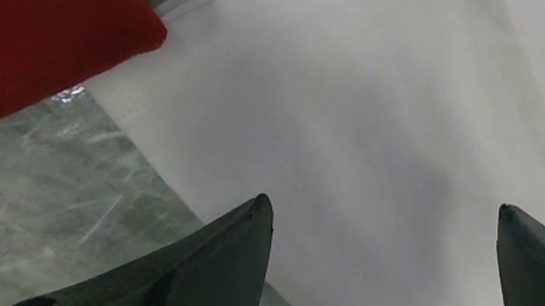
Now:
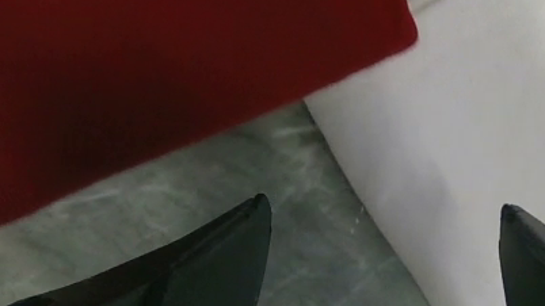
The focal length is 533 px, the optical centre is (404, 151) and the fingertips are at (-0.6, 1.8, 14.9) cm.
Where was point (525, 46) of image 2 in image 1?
[367, 26]
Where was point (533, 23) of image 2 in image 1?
[372, 0]
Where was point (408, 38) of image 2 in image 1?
[153, 35]
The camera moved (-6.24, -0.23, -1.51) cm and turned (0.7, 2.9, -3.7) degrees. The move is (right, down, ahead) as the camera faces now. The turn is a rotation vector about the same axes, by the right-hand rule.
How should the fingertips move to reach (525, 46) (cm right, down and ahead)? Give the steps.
Match in image 1: (367, 26)
Lens distortion: small
With the camera's turn undone = (367, 26) rotated by (-0.7, -2.9, 3.7) degrees = (348, 29)
Parallax in x = 348 − 525 = -177 px
Pixels from centre = 348 − 404 = -56 px
Depth = (focal length × move right − pixels from centre × move ahead) ÷ parallax = (533 × (-6.24) − (-56) × (-1.51)) ÷ (-177) = (-3325.92 − 84.56) ÷ (-177) = -3410.48 ÷ (-177) = 19.3 cm
Right of the camera = (x − centre x) × depth ÷ focal length = (525 − 404) × 19.3 ÷ 533 = 4.4 cm
Down from the camera = (y − centre y) × depth ÷ focal length = (46 − 151) × 19.3 ÷ 533 = -3.8 cm
From the fingertips = (right, down, depth) − fingertips = (4.4, -3.8, 19.3) − (-0.6, 1.8, 14.9) = (5.0, -5.6, 4.4) cm
Would the fingertips close on that exact spot? no
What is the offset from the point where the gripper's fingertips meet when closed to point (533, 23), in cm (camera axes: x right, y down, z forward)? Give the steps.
Match in image 1: (372, 0)
Lens distortion: small
With the camera's turn undone = (372, 0) rotated by (-0.7, -2.9, 3.7) degrees = (355, 4)
Parallax in x = 355 − 533 = -178 px
Pixels from centre = 355 − 404 = -49 px
Depth = (focal length × move right − pixels from centre × move ahead) ÷ parallax = (533 × (-6.24) − (-49) × (-1.51)) ÷ (-178) = (-3325.92 − 73.99) ÷ (-178) = -3399.91 ÷ (-178) = 19.1 cm
Right of the camera = (x − centre x) × depth ÷ focal length = (533 − 404) × 19.1 ÷ 533 = 4.6 cm
Down from the camera = (y − centre y) × depth ÷ focal length = (23 − 151) × 19.1 ÷ 533 = -4.6 cm
From the fingertips = (right, down, depth) − fingertips = (4.6, -4.6, 19.1) − (-0.6, 1.8, 14.9) = (5.2, -6.4, 4.2) cm
Would the fingertips close on that exact spot? no
